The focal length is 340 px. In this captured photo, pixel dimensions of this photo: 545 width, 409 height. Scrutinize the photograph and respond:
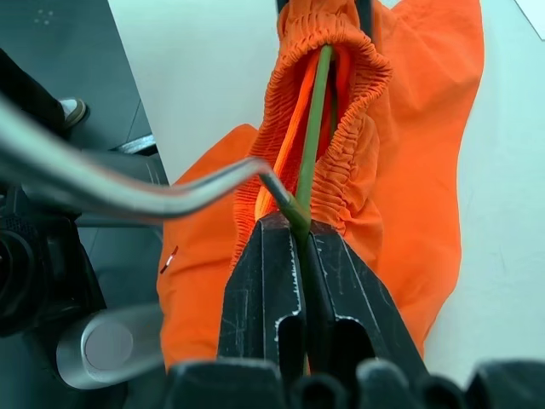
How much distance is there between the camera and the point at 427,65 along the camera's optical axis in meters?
0.282

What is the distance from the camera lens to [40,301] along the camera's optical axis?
37.5cm

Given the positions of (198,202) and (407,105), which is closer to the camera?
(198,202)

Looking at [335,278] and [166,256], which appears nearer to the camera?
[335,278]

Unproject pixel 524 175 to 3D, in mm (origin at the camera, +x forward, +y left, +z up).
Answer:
(292, -225, 26)

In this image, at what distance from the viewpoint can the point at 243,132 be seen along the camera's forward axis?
0.299m

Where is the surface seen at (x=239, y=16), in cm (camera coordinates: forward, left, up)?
(36.6, 3.2, 20.5)

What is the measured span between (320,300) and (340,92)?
0.110 m

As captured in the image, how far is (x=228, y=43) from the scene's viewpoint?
36.0 centimetres

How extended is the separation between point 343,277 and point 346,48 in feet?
0.321

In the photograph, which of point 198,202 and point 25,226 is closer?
point 198,202

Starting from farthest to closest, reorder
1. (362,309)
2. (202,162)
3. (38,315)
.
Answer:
1. (38,315)
2. (202,162)
3. (362,309)

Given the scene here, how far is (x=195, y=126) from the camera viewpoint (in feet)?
1.107

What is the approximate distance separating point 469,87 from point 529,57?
90 mm

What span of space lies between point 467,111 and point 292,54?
0.774ft

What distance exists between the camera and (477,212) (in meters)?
0.288

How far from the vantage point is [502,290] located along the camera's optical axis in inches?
10.64

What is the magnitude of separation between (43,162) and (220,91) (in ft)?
1.062

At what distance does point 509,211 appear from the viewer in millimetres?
286

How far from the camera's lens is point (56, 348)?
0.394 m

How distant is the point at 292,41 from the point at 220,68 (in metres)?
0.246

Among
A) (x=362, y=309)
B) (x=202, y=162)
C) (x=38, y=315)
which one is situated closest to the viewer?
(x=362, y=309)

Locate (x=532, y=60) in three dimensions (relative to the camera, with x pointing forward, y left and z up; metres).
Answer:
(0.315, -0.250, 0.137)
